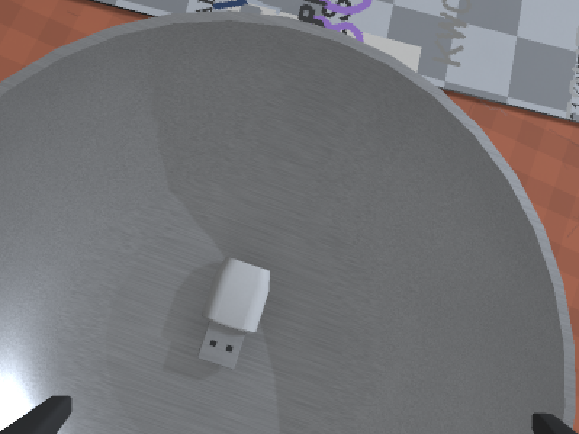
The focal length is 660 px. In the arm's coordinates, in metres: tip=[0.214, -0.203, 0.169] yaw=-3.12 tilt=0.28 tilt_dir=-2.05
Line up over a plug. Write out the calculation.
Plug: at (232, 309)
Going straight down, the gripper lands at: (268, 362)
Offset right in the image ≈ -0.013 m
Offset up in the image ≈ 0.016 m
Image right, in the arm's axes = (cos(yaw), sin(yaw)) = (cos(-3.12), sin(-3.12)) = (-1.000, -0.022)
Image up, in the arm's axes = (-sin(yaw), cos(yaw)) = (0.022, -1.000)
Move = offset right × image right + offset up × image up = -0.013 × (-1.000, -0.022) + 0.016 × (0.022, -1.000) = (0.013, -0.016) m
New position = tip + move = (0.214, -0.203) + (0.013, -0.016) = (0.227, -0.219) m
Length of the move = √(0.013² + (-0.016)²) = 0.021 m
Lined up before moving (within 0.02 m)? 0.021 ≥ 0.02, so no
